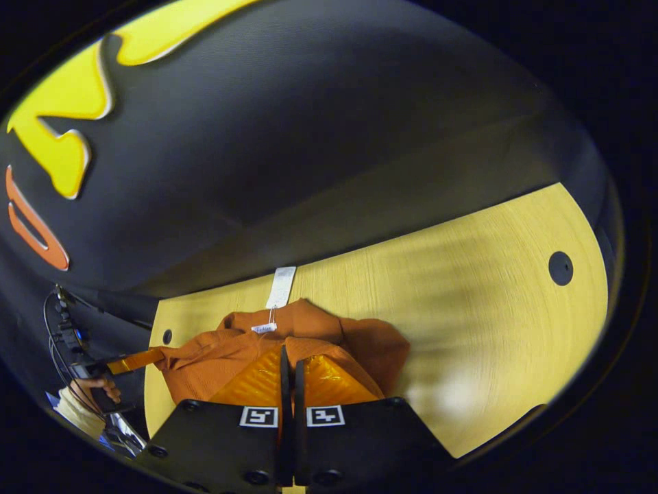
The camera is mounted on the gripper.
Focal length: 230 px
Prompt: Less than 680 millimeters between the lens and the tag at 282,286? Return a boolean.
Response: True

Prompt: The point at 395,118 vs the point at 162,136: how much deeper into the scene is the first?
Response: 33 millimeters

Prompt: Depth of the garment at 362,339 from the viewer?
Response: 255 millimeters

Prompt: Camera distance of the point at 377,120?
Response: 133 millimeters

